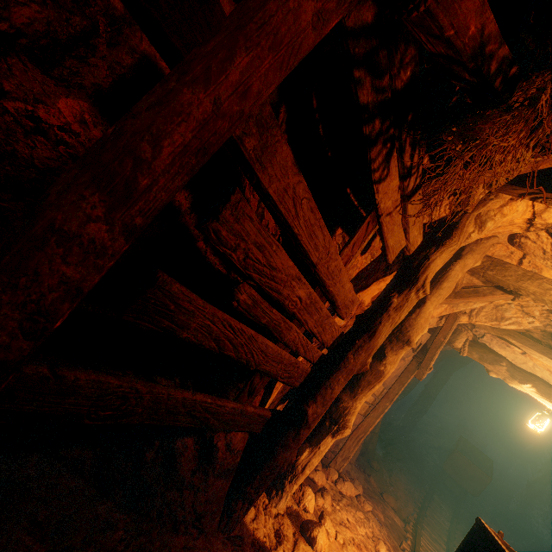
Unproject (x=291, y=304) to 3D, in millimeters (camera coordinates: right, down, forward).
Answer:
(111, 195, 1921)

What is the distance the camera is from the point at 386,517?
19.6 feet

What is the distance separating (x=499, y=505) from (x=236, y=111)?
48.4 feet

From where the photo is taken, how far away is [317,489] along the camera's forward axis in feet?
15.3

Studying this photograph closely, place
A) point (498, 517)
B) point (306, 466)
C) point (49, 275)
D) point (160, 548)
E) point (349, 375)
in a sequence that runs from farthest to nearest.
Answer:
1. point (498, 517)
2. point (306, 466)
3. point (349, 375)
4. point (160, 548)
5. point (49, 275)

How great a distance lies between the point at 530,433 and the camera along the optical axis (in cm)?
1250

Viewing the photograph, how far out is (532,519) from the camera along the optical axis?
9.61 metres

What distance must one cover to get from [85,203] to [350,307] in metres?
2.23

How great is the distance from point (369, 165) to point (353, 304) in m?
1.27

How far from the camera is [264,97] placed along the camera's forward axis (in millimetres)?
879

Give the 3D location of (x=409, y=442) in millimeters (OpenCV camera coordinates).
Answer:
(4964, 6185, 10281)

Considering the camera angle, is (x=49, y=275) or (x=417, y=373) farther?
(x=417, y=373)

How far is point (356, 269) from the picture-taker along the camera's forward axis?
9.27ft

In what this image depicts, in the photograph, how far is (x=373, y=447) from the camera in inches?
325

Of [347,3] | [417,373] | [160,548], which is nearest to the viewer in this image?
[347,3]

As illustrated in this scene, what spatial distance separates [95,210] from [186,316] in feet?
2.41

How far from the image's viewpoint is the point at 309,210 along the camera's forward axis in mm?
1546

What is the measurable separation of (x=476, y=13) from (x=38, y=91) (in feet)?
5.52

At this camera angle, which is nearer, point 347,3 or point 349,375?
point 347,3

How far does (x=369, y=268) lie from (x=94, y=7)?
277 centimetres

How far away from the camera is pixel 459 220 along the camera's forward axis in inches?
114

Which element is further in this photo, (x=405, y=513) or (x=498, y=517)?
(x=498, y=517)

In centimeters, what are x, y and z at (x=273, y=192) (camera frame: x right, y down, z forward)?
(-1, -40, 132)
